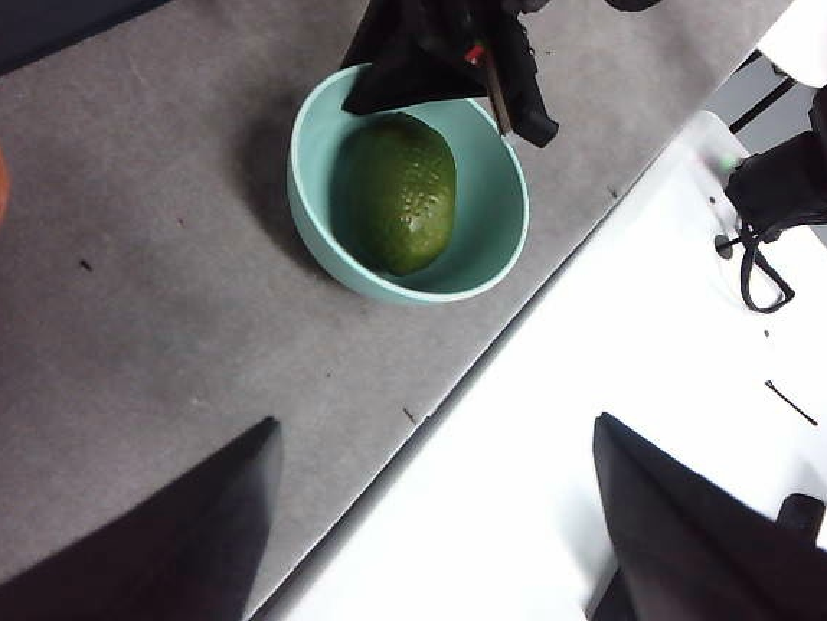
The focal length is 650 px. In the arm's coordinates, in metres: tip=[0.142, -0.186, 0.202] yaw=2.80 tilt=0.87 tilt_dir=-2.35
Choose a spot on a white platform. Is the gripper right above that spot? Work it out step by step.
White platform: pixel (489, 530)
Spot straight below the gripper: (249, 504)
Error right in the image ≈ 0.119 m
Error up in the image ≈ -0.009 m
Image right, in the arm's axes = (cos(yaw), sin(yaw)) = (cos(2.80), sin(2.80)) = (-0.942, 0.335)
Image up, in the arm's axes = (-sin(yaw), cos(yaw)) = (-0.335, -0.942)
Move = error right * image right + error up * image up = 0.119 * (-0.942, 0.335) + (-0.009) * (-0.335, -0.942) = (-0.109, 0.048) m
Goal = tip + move = (0.142, -0.186) + (-0.109, 0.048) = (0.033, -0.138) m
Length of the move = sqrt((-0.109)^2 + 0.048^2) = 0.119 m
Lined up (within 0.02 m)? 0.119 >= 0.02, so no
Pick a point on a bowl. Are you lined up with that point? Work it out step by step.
Bowl: pixel (479, 257)
Spot straight below the gripper: (249, 504)
Error right in the image ≈ 0.092 m
Error up in the image ≈ 0.115 m
Image right, in the arm's axes = (cos(yaw), sin(yaw)) = (cos(2.80), sin(2.80)) = (-0.942, 0.335)
Image up, in the arm's axes = (-sin(yaw), cos(yaw)) = (-0.335, -0.942)
Move = error right * image right + error up * image up = 0.092 * (-0.942, 0.335) + 0.115 * (-0.335, -0.942) = (-0.125, -0.078) m
Goal = tip + move = (0.142, -0.186) + (-0.125, -0.078) = (0.017, -0.264) m
Length of the move = sqrt((-0.125)^2 + (-0.078)^2) = 0.147 m
Lined up (within 0.02 m)? 0.147 >= 0.02, so no
